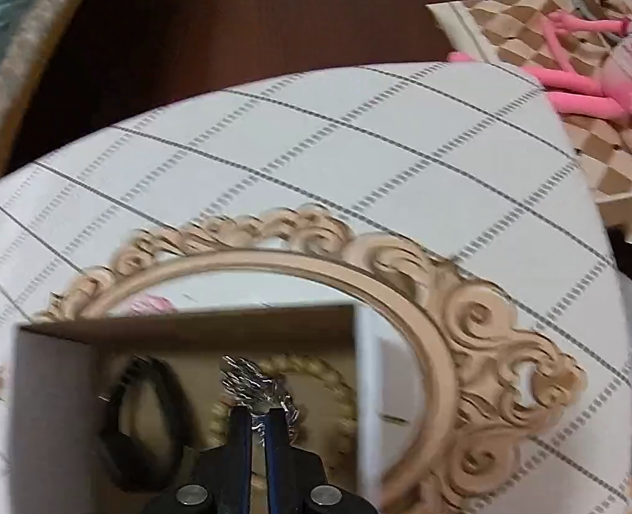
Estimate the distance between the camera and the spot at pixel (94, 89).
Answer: 1.011 m
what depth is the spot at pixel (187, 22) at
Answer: 1.048 m
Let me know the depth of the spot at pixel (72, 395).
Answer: 0.184 m
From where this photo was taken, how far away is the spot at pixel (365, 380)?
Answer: 0.120 m
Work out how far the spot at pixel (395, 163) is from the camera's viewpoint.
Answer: 0.228 m
